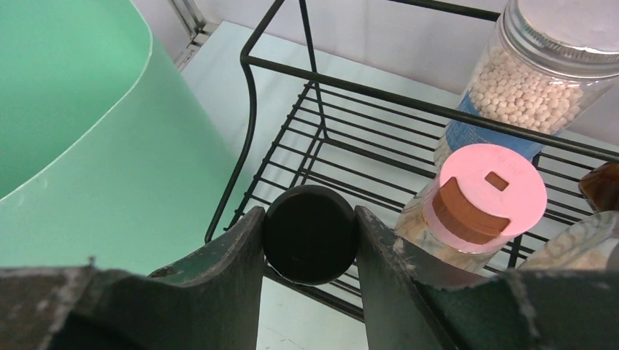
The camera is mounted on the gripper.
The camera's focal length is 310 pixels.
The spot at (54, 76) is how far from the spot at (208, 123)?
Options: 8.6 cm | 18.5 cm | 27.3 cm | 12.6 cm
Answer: 18.5 cm
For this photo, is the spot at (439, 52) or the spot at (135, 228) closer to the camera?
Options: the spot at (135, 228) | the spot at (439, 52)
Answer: the spot at (135, 228)
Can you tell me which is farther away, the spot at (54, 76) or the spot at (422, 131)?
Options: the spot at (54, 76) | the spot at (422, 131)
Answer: the spot at (422, 131)
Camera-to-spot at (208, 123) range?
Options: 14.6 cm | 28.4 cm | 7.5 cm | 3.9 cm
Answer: 28.4 cm
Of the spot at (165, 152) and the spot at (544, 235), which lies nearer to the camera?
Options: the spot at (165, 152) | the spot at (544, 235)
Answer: the spot at (165, 152)
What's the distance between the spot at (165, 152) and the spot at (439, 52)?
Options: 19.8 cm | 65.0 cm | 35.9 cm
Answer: 35.9 cm
